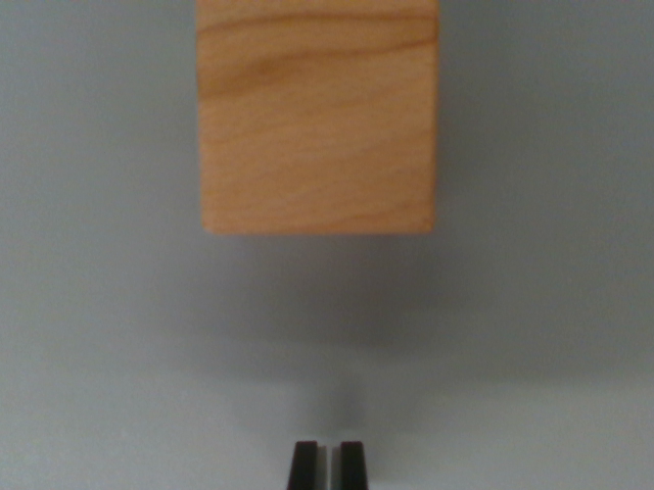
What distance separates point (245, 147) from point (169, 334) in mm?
66

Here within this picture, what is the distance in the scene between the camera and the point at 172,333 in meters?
0.16

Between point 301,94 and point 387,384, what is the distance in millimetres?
83

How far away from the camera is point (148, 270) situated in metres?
0.16

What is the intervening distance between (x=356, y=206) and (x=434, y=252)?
0.05 metres

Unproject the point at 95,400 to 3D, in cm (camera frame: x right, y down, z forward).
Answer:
(-6.0, 3.8, 16.0)

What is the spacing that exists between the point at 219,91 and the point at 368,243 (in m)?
0.06

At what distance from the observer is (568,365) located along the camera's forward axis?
16.5 centimetres

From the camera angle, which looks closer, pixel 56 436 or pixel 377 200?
pixel 377 200

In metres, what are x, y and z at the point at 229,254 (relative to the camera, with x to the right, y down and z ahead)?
(-0.026, 0.001, 0.158)

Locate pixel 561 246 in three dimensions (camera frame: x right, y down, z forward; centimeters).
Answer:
(5.9, -0.1, 16.2)

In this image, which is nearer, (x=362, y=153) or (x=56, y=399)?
(x=362, y=153)

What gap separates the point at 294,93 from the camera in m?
0.11

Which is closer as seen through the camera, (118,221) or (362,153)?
(362,153)

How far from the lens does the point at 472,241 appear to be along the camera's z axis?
16.1 centimetres

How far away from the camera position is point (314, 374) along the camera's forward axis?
6.37 inches

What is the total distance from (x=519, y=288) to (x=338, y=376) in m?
0.05

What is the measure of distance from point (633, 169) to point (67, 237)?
0.14 m

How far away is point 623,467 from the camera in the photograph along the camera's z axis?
0.549ft

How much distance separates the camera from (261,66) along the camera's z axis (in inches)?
4.46

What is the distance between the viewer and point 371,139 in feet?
0.38
